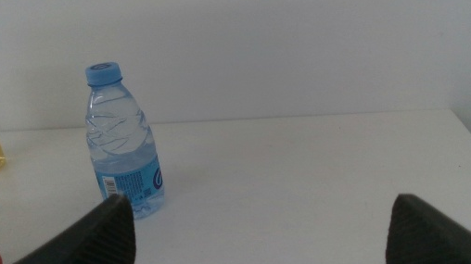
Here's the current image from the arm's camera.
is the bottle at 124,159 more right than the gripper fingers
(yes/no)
No.
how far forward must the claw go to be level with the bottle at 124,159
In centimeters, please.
27 cm.
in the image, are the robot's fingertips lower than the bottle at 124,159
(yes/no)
Yes.
